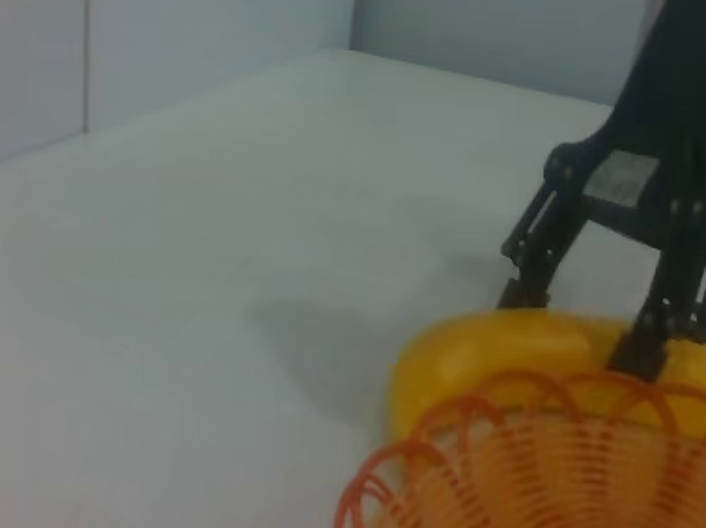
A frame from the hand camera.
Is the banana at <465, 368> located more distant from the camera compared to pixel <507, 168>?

No.

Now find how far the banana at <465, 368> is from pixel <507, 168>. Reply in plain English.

The distance of pixel <507, 168> from the banana at <465, 368> is about 34.2 cm.

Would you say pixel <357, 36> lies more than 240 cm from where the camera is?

No.

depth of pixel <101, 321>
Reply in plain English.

The distance between the lens and pixel <101, 321> is 51.9 cm.

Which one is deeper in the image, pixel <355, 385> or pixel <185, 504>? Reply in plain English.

Of the two, pixel <185, 504> and pixel <355, 385>, the farther is pixel <355, 385>.

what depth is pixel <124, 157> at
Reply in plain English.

The z-distance from the camera to pixel <124, 157> is 71.9 cm.

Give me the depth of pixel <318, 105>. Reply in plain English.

Seen from the camera, pixel <318, 105> lies at a depth of 87.4 cm.

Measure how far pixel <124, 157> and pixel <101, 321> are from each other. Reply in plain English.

distance from pixel <124, 157> to pixel <101, 321> is roughly 22.4 cm

